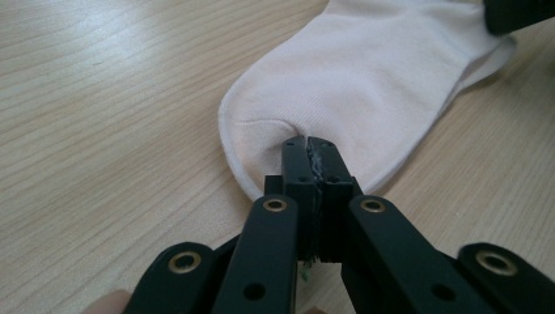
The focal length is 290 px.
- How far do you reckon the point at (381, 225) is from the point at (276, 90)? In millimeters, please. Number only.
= 71
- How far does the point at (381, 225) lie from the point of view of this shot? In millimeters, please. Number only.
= 63
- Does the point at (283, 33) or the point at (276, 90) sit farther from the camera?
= point at (283, 33)
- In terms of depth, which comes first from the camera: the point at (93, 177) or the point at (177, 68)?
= point at (93, 177)
